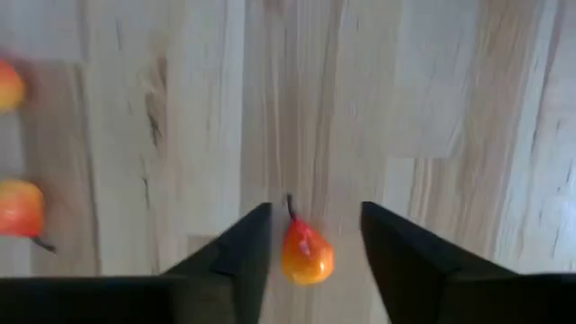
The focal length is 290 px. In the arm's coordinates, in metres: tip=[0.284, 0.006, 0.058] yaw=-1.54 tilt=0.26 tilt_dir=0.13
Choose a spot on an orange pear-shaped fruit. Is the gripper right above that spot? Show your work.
Orange pear-shaped fruit: pixel (307, 248)
Where the gripper would land: (314, 180)
Gap right in the image ≈ -0.005 m
Gap up in the image ≈ -0.035 m
Image right, in the arm's axes = (cos(yaw), sin(yaw)) = (cos(-1.54), sin(-1.54)) = (0.031, -1.000)
Image up, in the arm's axes = (-sin(yaw), cos(yaw)) = (1.000, 0.031)
Move = gap right × image right + gap up × image up = -0.005 × (0.031, -1.000) + (-0.035) × (1.000, 0.031) = (-0.035, 0.004) m
Target = tip + move = (0.284, 0.006) + (-0.035, 0.004) = (0.249, 0.010) m
Distance to move = √((-0.035)² + 0.004²) = 0.035 m
Lined up (within 0.02 m)? 0.035 ≥ 0.02, so no
